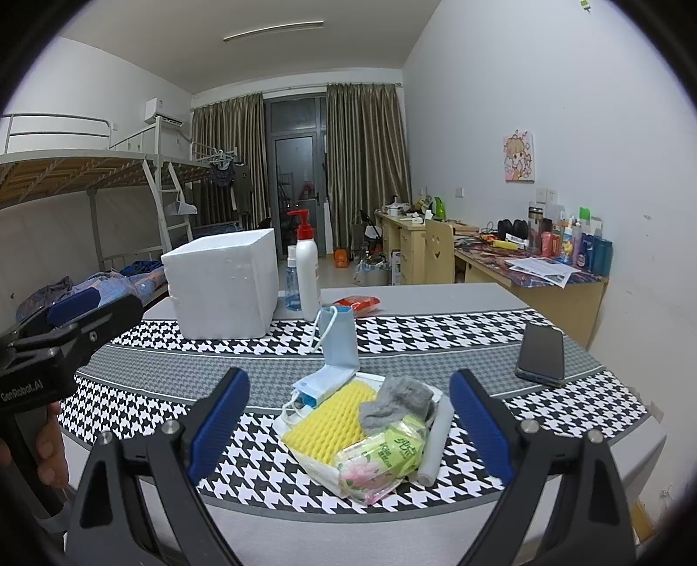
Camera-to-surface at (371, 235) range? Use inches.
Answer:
126.9 inches
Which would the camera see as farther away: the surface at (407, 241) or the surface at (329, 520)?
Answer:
the surface at (407, 241)
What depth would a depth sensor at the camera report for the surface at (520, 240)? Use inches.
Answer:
42.6 inches
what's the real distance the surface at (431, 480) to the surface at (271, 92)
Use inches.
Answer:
179.6 inches
